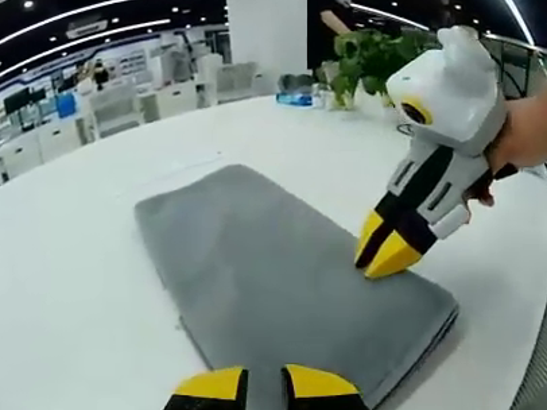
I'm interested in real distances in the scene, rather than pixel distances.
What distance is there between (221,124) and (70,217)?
521 millimetres

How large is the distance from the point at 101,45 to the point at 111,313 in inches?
273.06

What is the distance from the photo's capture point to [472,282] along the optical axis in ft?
0.756

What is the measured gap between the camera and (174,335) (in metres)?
0.205

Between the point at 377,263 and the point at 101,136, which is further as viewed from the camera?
the point at 101,136

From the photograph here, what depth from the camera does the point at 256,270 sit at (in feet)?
0.878

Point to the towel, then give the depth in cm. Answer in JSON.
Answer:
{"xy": [279, 281], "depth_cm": 25.1}

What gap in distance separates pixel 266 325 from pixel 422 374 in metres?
0.127

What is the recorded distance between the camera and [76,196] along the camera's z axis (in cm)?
47.6

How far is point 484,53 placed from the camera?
13.0 cm

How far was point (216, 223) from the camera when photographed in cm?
34.5

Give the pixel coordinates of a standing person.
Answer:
(329, 11)

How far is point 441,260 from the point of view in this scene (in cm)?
26.3

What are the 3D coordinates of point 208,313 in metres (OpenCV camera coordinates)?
(-0.055, 0.089, 0.222)

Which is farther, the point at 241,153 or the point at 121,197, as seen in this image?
the point at 241,153

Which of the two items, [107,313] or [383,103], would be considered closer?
[107,313]

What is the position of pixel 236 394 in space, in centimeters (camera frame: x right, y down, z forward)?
(-1.3, 6.1, 7.8)

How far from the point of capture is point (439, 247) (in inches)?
11.10

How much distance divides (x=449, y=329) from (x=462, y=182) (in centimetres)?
11.8
